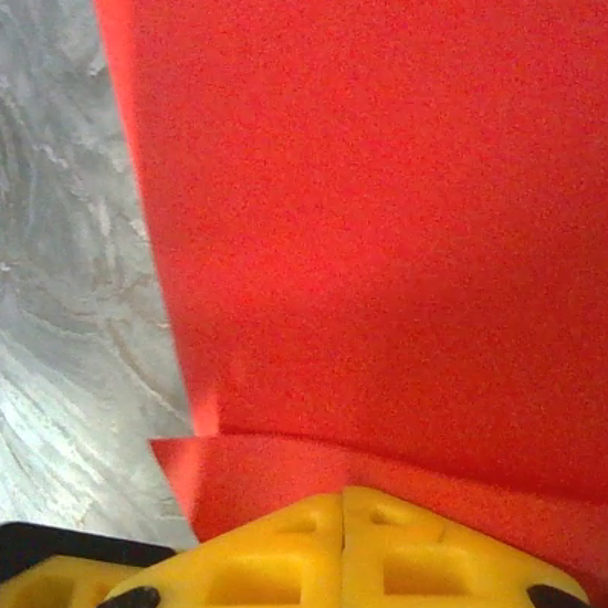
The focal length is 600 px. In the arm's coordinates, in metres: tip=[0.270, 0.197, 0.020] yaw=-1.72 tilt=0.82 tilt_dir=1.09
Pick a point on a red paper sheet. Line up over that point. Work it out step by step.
Red paper sheet: pixel (437, 158)
Where the gripper would land: (362, 510)
Gap right in the image ≈ 0.016 m
Gap up in the image ≈ 0.055 m
Image right, in the arm's axes = (cos(yaw), sin(yaw)) = (cos(-1.72), sin(-1.72)) = (-0.149, -0.989)
Image up, in the arm's axes = (-sin(yaw), cos(yaw)) = (0.989, -0.149)
Move = gap right · image right + gap up · image up = 0.016 · (-0.149, -0.989) + 0.055 · (0.989, -0.149) = (0.052, -0.024) m
Goal = tip + move = (0.270, 0.197) + (0.052, -0.024) = (0.322, 0.173) m
Distance to move = √(0.052² + (-0.024)²) = 0.057 m
Already lined up (within 0.02 m)? 0.057 ≥ 0.02, so no
